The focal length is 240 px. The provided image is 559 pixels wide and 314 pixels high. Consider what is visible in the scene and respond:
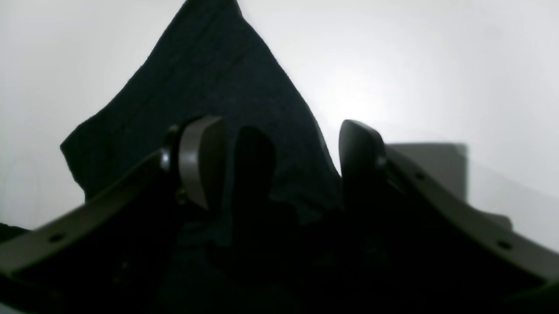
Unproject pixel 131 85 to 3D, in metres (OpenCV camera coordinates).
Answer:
(-0.109, -0.053, 0.176)

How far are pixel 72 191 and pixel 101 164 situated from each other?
0.047 m

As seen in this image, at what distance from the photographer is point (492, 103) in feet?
0.359

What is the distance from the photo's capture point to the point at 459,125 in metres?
0.115

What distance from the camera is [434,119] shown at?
11.8 centimetres

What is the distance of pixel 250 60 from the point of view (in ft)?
0.487

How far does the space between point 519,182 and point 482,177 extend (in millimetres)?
14

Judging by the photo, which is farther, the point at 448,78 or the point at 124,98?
the point at 124,98

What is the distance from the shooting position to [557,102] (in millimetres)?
99

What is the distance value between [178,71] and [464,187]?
0.185 m

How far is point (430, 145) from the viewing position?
0.119 m

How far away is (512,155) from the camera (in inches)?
4.27

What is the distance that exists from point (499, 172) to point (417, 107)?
4.8 centimetres

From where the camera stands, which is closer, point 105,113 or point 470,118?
point 470,118

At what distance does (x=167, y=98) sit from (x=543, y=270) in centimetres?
19.5

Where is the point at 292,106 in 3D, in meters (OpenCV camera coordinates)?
(0.007, -0.029, 0.139)

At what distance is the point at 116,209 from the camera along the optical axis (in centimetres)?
5.9

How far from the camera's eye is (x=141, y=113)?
0.178 m

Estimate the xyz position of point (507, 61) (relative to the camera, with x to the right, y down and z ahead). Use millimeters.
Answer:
(102, -43, 105)

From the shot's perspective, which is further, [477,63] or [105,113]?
[105,113]

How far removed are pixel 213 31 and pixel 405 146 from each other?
0.135m
